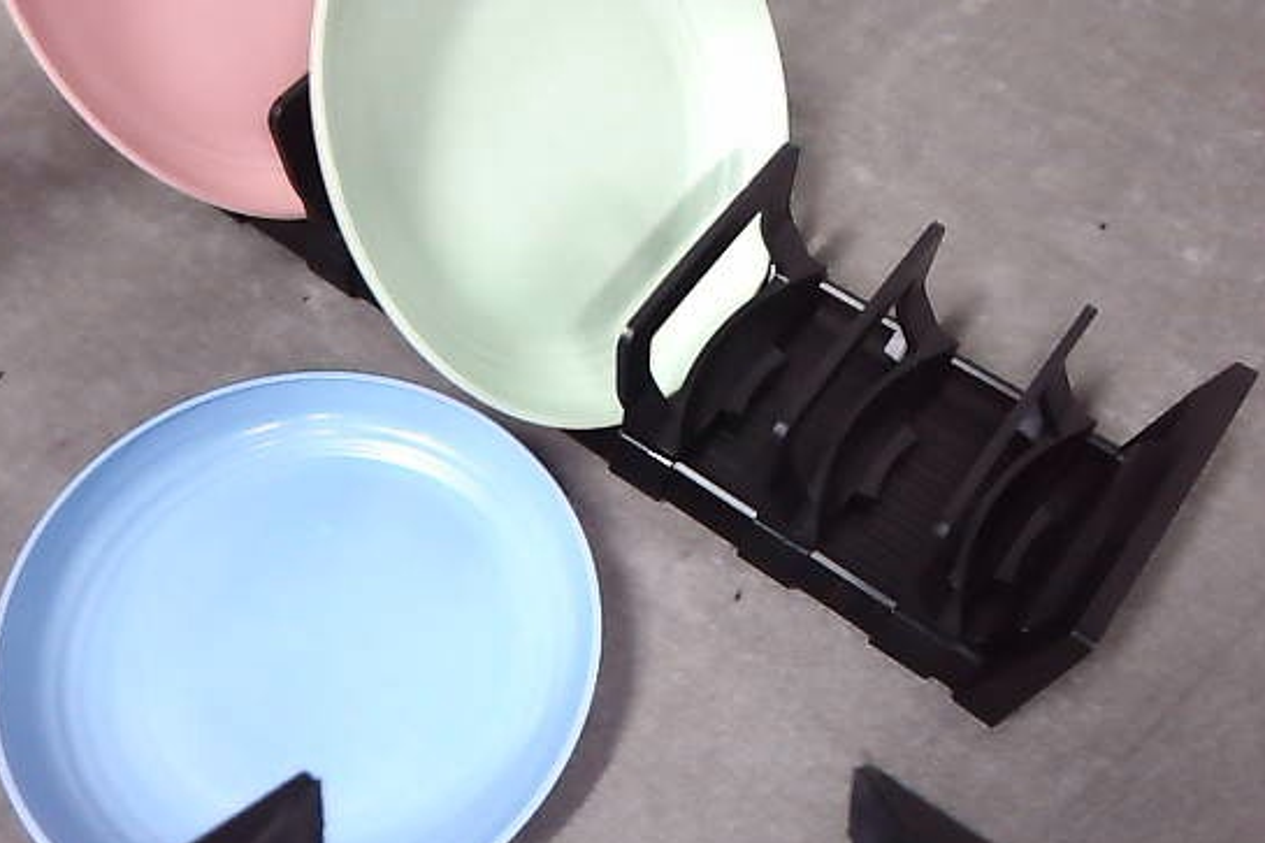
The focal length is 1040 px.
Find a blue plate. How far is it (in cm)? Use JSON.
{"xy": [321, 574], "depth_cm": 37.4}
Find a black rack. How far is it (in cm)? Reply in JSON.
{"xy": [955, 509], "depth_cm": 31.1}
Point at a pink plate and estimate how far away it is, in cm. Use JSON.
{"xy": [177, 82], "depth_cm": 39.8}
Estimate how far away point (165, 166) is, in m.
0.383
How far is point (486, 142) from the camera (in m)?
0.357
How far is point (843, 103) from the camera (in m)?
0.480
